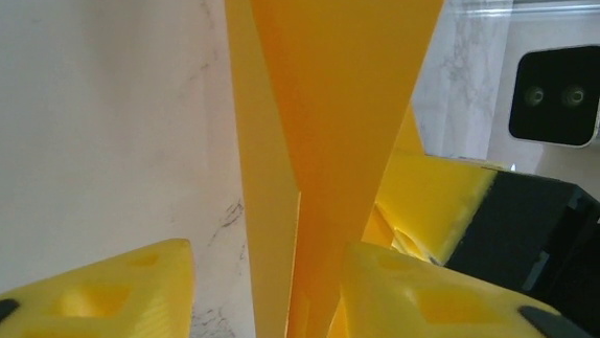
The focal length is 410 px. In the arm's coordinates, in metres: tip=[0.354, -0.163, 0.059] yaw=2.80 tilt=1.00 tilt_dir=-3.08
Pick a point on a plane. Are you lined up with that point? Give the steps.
Plane: pixel (339, 95)
Going straight down, the gripper lands at: (265, 261)
Error right in the image ≈ 0.014 m
Error up in the image ≈ 0.038 m
Image right, in the arm's axes = (cos(yaw), sin(yaw)) = (cos(2.80), sin(2.80)) = (-0.942, 0.335)
Image up, in the arm's axes = (-sin(yaw), cos(yaw)) = (-0.335, -0.942)
Move = error right × image right + error up × image up = 0.014 × (-0.942, 0.335) + 0.038 × (-0.335, -0.942) = (-0.026, -0.031) m
Target = tip + move = (0.354, -0.163) + (-0.026, -0.031) = (0.328, -0.194) m
Distance to move = √((-0.026)² + (-0.031)²) = 0.040 m
Lined up (within 0.02 m)? 0.040 ≥ 0.02, so no
